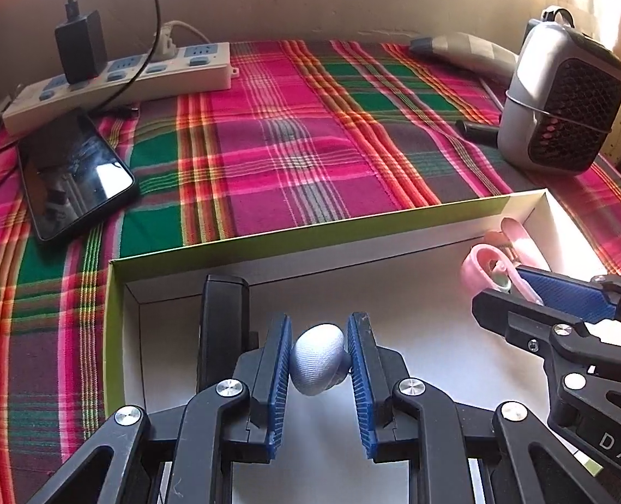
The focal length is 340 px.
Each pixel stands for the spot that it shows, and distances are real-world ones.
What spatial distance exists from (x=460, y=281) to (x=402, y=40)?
17.47 inches

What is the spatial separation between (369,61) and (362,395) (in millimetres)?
387

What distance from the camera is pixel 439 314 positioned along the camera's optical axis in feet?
0.513

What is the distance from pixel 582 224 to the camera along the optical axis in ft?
0.699

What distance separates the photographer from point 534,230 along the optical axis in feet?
0.615

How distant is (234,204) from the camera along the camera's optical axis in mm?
190

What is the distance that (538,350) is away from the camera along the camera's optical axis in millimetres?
100

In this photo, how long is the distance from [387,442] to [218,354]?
69 millimetres

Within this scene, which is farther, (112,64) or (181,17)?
(181,17)

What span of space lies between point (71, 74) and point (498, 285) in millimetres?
384

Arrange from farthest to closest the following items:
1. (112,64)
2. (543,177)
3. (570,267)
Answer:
(112,64) → (543,177) → (570,267)

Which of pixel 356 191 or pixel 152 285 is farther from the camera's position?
pixel 356 191

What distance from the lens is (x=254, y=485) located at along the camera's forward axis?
0.105 meters

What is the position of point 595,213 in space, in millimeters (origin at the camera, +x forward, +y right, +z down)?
(227, 263, -33)

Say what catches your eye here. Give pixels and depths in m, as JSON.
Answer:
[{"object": "black phone", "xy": [73, 178], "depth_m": 0.183}, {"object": "small silver-grey egg-shaped ball", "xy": [317, 366], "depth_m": 0.100}, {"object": "shallow green-rimmed box", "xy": [319, 231], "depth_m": 0.142}, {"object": "white power strip", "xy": [191, 78], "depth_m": 0.261}]

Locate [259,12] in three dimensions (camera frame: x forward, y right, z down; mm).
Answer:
(364, -71, -319)

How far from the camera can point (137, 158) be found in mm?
211

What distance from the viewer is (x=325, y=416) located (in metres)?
0.125
